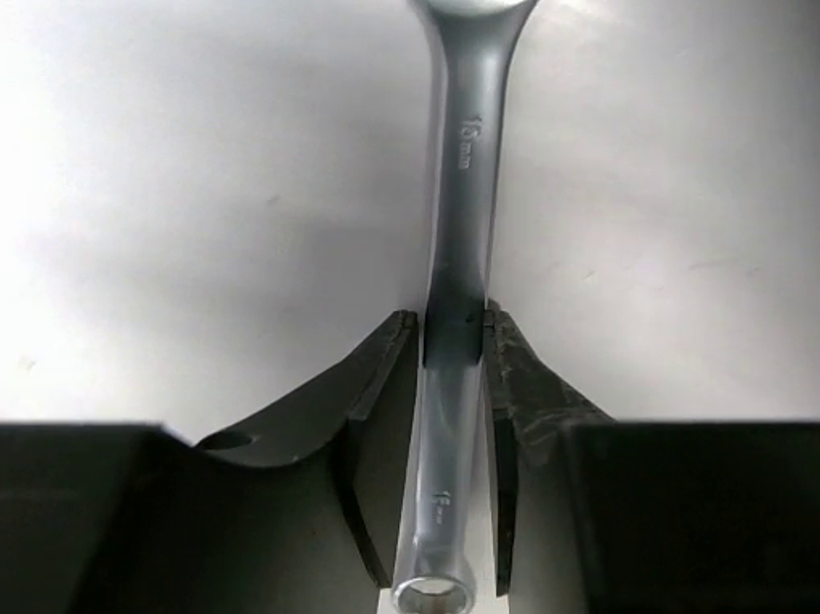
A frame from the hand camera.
Q: Determine how far the end effector tips are from the silver wrench seen at (477,2). Use millimeters. Digits only.
A: 71
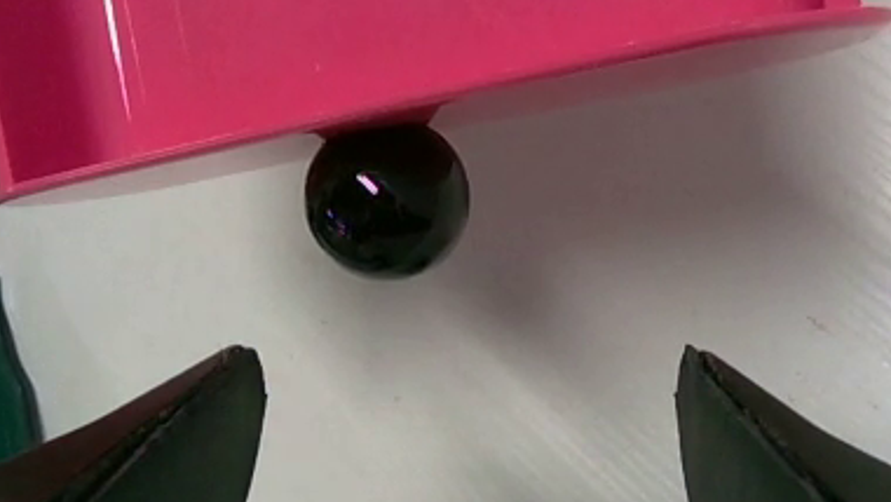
Q: Determine how far the end effector tips are from the black knob seen at (383,191). Use millimeters. Digits only.
A: 35
